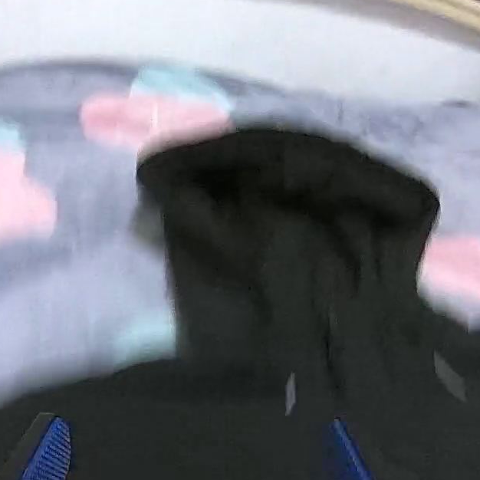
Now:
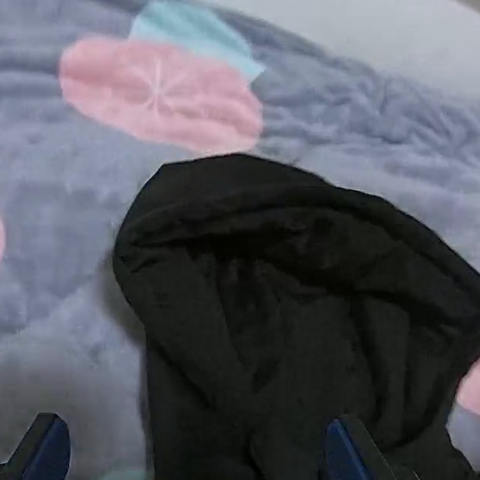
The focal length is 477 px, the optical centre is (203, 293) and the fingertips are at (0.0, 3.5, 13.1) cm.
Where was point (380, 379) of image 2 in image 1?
[354, 260]
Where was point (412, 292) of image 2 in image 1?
[365, 199]
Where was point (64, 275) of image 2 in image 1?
[103, 224]
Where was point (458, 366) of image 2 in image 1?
[416, 242]
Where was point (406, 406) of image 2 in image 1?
[377, 271]
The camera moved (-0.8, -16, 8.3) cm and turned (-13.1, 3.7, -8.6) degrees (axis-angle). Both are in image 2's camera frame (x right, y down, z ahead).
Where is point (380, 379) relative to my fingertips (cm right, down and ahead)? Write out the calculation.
Match in image 1: (354, 260)
Lens distortion: large, but it mostly cancels out here
Corrected for the turn = (354, 260) rotated by (13.1, -3.7, 8.6) degrees = (337, 170)
Disparity in y = 170 − 379 = -209 px
Pixels from centre = 170 − 293 = -123 px
Depth = (focal length × move down − pixels from centre × move ahead) ÷ disparity = (477 × (-16) − (-123) × 8.3) ÷ (-209) = (-7632 − (-1020.9)) ÷ (-209) = -6611.1 ÷ (-209) = 31.6 cm
Right of the camera ≈ 12.5 cm
Down from the camera ≈ 6.1 cm
Offset = (right, down, depth) − fingertips = (12.5, 6.1, 31.6) − (0.0, 3.5, 13.1) = (12.5, 2.6, 18.5) cm
Would closing now pinch that exact spot? no
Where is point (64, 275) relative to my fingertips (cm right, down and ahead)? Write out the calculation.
Match in image 1: (103, 224)
Lens distortion: small
Corrected for the turn = (103, 224) rotated by (13.1, -3.7, 8.6) degrees = (84, 87)
Disparity in y = 87 − 275 = -188 px
Pixels from centre = 87 − 293 = -206 px
Depth = (focal length × move down − pixels from centre × move ahead) ÷ disparity = (477 × (-16) − (-206) × 8.3) ÷ (-188) = (-7632 − (-1709.8)) ÷ (-188) = -5922.2 ÷ (-188) = 31.5 cm
Right of the camera ≈ -9.5 cm
Down from the camera ≈ -1.2 cm
Offset = (right, down, depth) − fingertips = (-9.5, -1.2, 31.5) − (0.0, 3.5, 13.1) = (-9.5, -4.7, 18.4) cm
Would closing now pinch that exact spot? no
